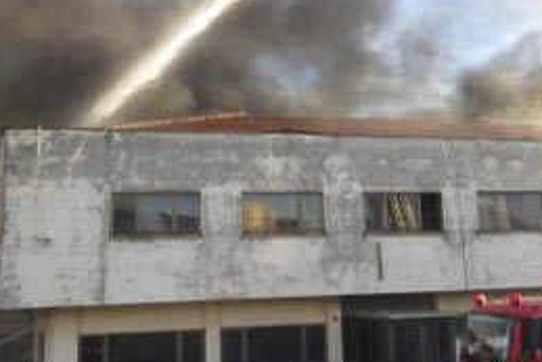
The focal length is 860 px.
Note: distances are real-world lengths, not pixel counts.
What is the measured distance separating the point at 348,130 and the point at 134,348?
8950mm

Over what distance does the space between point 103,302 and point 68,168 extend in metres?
3.10

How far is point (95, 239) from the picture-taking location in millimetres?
19723

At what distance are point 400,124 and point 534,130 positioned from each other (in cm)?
443

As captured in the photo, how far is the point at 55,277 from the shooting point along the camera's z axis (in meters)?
19.4

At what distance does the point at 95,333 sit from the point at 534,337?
1115cm

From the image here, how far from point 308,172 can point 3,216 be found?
7075 mm

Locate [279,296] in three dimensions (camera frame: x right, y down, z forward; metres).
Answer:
(0.22, 2.68, 20.50)

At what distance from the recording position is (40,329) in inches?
885

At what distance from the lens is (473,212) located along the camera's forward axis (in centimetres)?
2198

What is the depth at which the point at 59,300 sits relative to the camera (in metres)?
19.3

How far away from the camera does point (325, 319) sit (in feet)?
70.3

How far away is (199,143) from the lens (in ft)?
68.0

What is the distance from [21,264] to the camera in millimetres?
19213

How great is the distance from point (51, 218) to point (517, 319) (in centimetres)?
1121

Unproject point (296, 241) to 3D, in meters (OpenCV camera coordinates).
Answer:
(0.62, 1.44, 20.83)

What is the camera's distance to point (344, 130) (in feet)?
81.8

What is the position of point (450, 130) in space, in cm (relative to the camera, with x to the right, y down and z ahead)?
(575, -160, 2721)
